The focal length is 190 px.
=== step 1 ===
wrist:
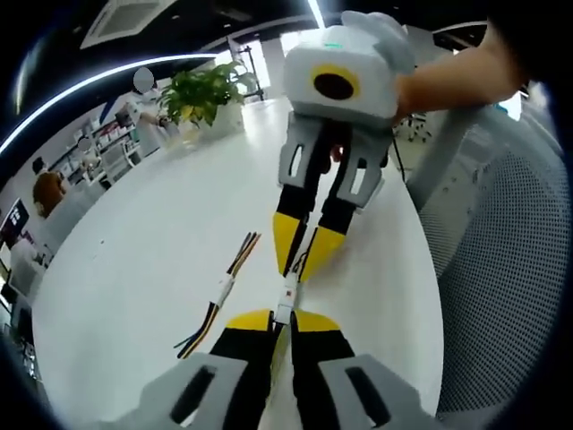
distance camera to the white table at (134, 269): 0.21 metres.
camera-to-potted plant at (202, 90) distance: 0.50 metres.
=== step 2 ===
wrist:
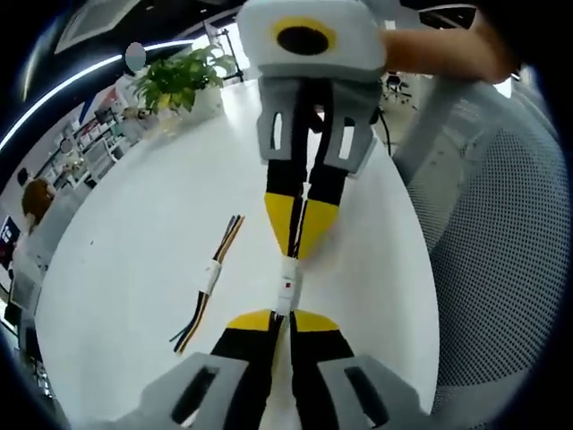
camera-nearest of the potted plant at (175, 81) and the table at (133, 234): The table.
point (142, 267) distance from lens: 0.19 metres.
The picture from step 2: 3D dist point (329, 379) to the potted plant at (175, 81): 0.75 metres.
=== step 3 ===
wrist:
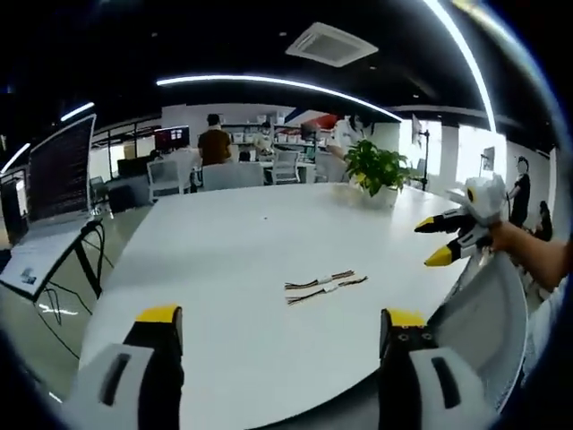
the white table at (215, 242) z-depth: 0.52 metres.
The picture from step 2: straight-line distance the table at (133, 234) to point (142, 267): 0.09 metres.
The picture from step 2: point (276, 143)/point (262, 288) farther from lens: Point (262, 288).
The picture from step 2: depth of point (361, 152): 0.11 metres.
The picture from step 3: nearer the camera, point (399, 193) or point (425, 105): Point (399, 193).
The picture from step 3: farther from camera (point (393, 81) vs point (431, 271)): Point (393, 81).
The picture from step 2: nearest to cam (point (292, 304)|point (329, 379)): Point (329, 379).
